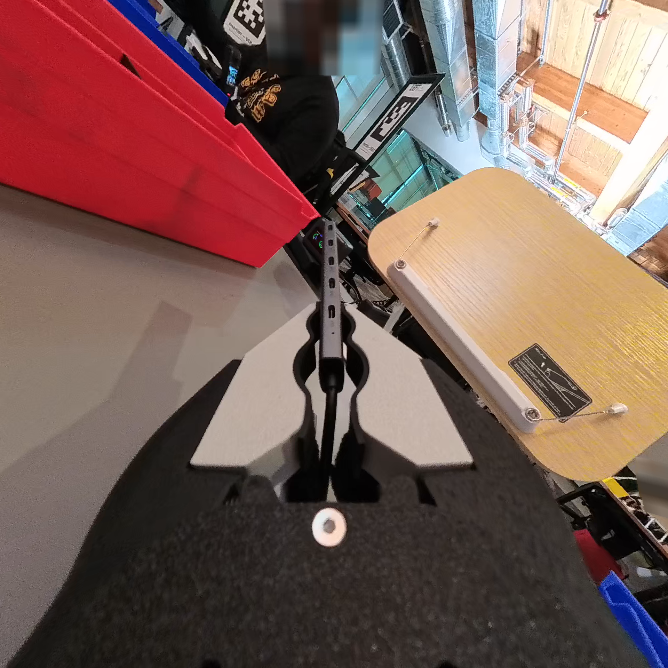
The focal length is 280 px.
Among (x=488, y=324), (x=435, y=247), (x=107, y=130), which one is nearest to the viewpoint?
(x=107, y=130)

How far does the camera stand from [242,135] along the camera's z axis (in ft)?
1.310

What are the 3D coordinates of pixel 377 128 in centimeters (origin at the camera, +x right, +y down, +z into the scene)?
(15.3, -72.6, 98.9)

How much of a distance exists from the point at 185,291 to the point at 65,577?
18.5 centimetres

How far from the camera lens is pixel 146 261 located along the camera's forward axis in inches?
8.79

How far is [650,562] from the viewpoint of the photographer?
3325 millimetres

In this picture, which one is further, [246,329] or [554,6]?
[554,6]

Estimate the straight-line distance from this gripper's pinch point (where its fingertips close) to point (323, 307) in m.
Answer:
0.033

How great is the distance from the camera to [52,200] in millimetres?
194

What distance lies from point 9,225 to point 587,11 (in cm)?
463.7

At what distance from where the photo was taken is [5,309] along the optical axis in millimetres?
131

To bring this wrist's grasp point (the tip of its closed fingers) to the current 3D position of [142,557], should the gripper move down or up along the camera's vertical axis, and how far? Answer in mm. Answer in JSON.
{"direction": "down", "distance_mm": 52}

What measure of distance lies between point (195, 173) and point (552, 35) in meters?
4.929

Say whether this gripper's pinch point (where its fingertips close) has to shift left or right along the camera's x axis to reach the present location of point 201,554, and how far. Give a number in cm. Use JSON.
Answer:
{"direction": "left", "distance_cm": 2.1}

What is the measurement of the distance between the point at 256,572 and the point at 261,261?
345 mm

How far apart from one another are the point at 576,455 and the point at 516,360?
9.4cm

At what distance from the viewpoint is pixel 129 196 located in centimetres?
21.4

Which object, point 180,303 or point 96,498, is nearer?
point 96,498

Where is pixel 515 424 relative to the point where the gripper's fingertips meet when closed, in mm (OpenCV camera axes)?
(169, 99, 107)

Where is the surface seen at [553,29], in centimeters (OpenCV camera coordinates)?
(236.4, -329.1, 302.5)

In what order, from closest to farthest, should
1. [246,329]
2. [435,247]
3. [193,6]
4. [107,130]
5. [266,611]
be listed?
[266,611]
[107,130]
[246,329]
[435,247]
[193,6]

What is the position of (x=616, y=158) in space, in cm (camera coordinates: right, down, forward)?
(361.6, -224.8, 359.0)

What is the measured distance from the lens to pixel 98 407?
0.431 feet

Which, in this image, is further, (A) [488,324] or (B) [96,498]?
(A) [488,324]

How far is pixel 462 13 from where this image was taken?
10.312 feet

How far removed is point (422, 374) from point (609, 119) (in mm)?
4811

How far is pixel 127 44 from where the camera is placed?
0.283m
